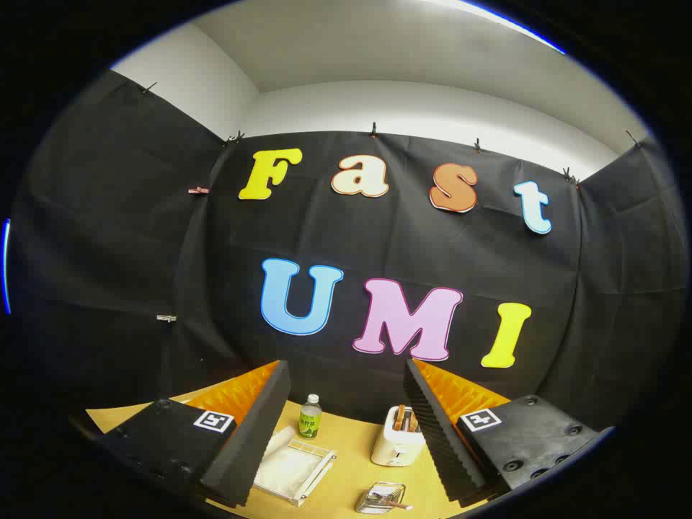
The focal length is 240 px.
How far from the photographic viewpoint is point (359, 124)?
96.0 cm

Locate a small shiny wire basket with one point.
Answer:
[379, 498]

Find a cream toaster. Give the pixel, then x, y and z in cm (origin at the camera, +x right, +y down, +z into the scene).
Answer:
(397, 441), at (12.2, 50.1, 39.1)

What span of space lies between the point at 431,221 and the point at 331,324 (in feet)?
1.834

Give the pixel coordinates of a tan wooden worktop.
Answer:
(345, 461)

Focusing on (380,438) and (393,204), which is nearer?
(380,438)

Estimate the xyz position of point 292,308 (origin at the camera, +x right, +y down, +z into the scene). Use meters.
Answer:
(-0.201, 0.207, 0.848)

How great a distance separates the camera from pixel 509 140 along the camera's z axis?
2.630 feet

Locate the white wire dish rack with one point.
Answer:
(295, 468)

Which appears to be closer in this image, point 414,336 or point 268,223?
point 414,336

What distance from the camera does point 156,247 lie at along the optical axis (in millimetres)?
772

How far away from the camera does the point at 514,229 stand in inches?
29.22

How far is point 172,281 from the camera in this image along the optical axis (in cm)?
86.0

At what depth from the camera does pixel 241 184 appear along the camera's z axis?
0.986 metres

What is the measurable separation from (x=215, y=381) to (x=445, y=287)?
114.3 cm

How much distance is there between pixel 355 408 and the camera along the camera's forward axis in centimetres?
73.5

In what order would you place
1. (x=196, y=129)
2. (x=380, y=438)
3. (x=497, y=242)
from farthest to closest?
(x=196, y=129) > (x=497, y=242) > (x=380, y=438)

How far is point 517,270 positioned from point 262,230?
3.380 ft

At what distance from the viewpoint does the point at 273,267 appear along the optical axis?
2.911 ft

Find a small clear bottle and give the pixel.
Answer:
(311,417)

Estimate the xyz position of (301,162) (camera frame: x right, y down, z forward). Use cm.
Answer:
(-19.7, -49.3, 95.2)

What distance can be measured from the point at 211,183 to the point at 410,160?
96.3 cm
